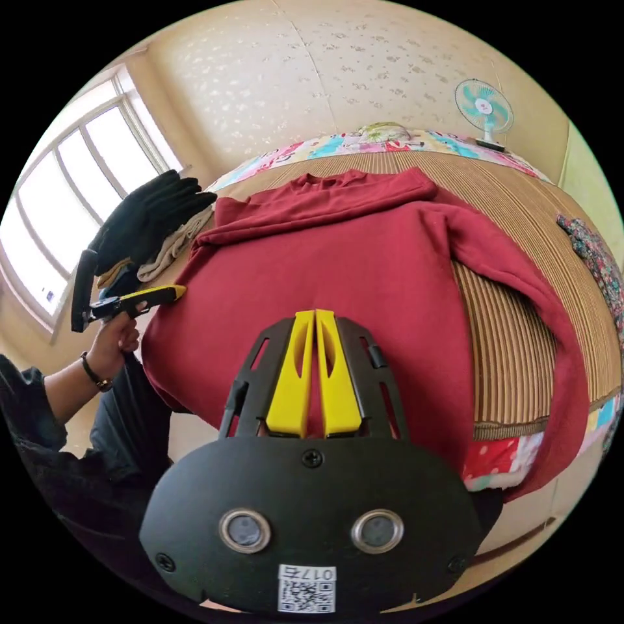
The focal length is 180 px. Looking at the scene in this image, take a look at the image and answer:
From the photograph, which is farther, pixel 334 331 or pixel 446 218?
pixel 446 218

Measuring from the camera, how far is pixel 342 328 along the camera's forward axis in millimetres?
102

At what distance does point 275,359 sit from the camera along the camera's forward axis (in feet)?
0.28

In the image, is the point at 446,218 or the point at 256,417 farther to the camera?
the point at 446,218

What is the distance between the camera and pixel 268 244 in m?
0.25

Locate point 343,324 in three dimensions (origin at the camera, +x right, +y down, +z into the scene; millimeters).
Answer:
(18, 3, 105)

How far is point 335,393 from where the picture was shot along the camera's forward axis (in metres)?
0.07

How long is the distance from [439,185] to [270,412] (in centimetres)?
48.1

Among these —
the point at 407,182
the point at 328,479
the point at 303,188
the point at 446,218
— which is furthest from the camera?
the point at 303,188

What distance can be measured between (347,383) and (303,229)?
0.24 metres

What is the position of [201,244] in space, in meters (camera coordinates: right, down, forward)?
(-0.205, -0.137, 0.284)

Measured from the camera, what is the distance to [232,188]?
680mm

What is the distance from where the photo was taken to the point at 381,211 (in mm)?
223

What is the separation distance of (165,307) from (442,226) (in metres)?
0.40

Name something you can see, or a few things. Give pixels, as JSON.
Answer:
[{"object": "floral cloth", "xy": [592, 254]}, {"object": "window", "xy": [65, 214]}]

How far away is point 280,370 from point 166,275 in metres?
0.52

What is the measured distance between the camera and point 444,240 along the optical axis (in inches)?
6.17

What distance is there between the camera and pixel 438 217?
0.552 feet
